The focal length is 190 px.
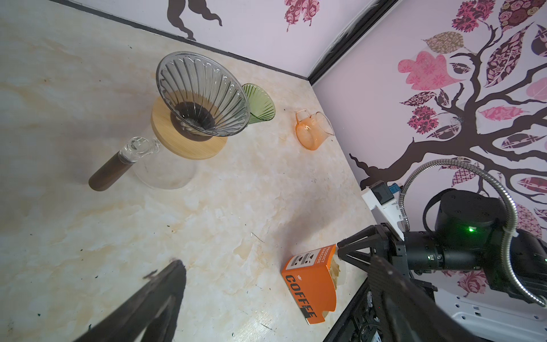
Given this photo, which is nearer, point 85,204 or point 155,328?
point 155,328

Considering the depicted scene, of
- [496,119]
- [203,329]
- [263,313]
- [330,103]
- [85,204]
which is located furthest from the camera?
[330,103]

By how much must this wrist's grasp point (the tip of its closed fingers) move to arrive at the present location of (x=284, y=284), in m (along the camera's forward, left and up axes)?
(0.289, -0.017, -0.178)

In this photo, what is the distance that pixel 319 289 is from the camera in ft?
1.11

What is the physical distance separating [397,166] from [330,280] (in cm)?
56.3

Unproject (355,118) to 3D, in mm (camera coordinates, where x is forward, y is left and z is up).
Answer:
(800, -333, 174)

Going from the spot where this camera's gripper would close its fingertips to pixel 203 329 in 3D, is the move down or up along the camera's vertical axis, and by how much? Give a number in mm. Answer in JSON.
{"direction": "down", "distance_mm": 175}

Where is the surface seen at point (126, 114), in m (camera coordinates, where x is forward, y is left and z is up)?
(0.328, 0.260, 0.077)

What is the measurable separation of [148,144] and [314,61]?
808 mm

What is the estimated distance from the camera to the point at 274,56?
2.356ft

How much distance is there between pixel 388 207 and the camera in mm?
318

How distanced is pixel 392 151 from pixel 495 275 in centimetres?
51.1

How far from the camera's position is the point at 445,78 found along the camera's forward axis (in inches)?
23.44

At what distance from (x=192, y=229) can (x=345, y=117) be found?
2.410ft

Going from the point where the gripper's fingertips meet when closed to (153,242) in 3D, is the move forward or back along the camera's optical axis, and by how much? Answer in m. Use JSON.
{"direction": "forward", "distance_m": 0.187}

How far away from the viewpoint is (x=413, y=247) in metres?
0.30

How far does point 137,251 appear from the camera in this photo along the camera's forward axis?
0.27 metres

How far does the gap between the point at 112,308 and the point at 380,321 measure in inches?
11.86

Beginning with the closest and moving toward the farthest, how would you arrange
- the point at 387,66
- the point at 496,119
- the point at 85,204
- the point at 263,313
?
the point at 85,204, the point at 263,313, the point at 496,119, the point at 387,66

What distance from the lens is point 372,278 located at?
0.09 meters

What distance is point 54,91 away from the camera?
0.919ft

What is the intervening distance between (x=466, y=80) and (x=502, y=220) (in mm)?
516

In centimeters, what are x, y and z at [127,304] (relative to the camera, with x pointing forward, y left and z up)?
(6.5, 5.1, -4.5)

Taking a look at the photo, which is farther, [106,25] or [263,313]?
[106,25]

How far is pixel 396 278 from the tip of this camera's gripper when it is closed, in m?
0.05

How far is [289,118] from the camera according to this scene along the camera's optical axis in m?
0.64
